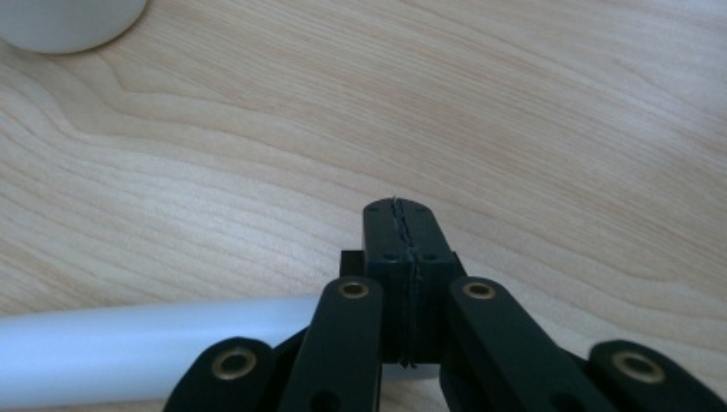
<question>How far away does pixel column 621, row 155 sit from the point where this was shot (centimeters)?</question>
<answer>Its depth is about 14.7 cm.</answer>
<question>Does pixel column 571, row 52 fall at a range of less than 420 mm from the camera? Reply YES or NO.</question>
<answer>YES</answer>
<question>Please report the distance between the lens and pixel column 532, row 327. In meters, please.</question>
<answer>Maybe 0.060 m.</answer>
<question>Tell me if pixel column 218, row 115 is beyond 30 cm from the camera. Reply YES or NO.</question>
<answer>NO</answer>
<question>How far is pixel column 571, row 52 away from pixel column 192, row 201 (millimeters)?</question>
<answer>Close to 176 mm.</answer>
